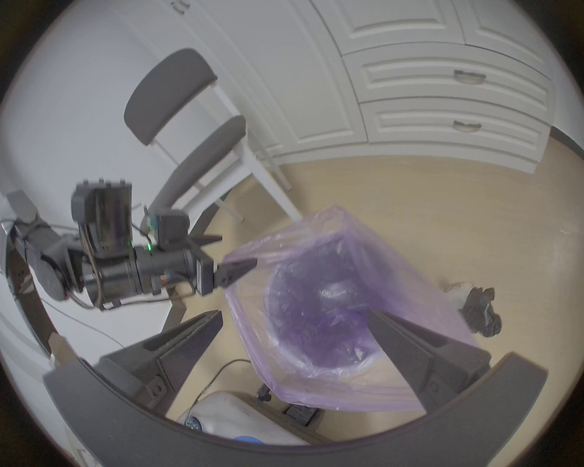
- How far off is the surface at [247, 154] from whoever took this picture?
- 29 cm
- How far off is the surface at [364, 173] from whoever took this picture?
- 62 cm
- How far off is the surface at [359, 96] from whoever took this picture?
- 43 cm
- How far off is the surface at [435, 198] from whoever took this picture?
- 41 cm
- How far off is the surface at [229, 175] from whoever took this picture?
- 31 cm
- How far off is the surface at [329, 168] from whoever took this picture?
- 74 cm
